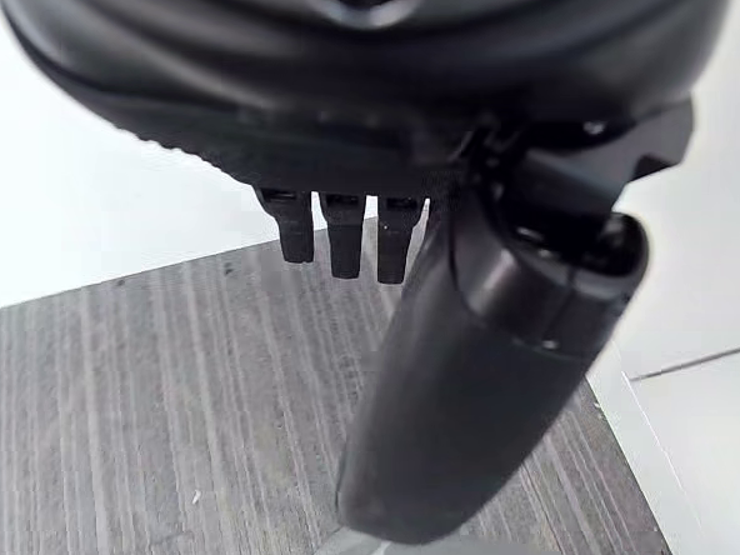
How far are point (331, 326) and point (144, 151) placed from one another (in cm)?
36.3

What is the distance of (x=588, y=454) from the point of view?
575 mm

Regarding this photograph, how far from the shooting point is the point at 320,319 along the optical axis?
0.672 metres

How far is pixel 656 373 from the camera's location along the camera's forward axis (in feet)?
1.506

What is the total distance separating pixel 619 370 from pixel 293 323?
0.523 m

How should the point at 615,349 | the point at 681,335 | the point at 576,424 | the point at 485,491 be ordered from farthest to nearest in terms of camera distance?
the point at 576,424
the point at 615,349
the point at 681,335
the point at 485,491

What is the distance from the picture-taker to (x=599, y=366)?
22.89 inches

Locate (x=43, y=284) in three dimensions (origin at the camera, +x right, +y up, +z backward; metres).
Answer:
(-0.535, -0.012, -0.662)

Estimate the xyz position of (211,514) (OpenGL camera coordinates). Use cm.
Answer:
(-22.4, -33.7, -55.0)

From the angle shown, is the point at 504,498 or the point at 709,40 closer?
the point at 709,40

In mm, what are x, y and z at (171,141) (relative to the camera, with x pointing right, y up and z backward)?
(-32, 22, -66)

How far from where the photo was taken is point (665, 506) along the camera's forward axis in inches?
20.20

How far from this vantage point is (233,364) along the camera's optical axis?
63.7 centimetres

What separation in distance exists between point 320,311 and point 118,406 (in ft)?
1.102

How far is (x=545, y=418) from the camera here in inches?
2.37

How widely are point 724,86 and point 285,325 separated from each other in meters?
0.623

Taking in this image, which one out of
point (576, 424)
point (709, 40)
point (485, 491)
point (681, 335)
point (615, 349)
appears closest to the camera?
point (709, 40)

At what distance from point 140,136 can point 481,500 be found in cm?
9.5

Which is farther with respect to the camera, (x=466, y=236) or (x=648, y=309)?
(x=648, y=309)

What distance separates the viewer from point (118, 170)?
19.47 inches

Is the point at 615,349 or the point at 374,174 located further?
the point at 615,349

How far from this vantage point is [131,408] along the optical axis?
0.609 meters

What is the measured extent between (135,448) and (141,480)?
4.8 cm
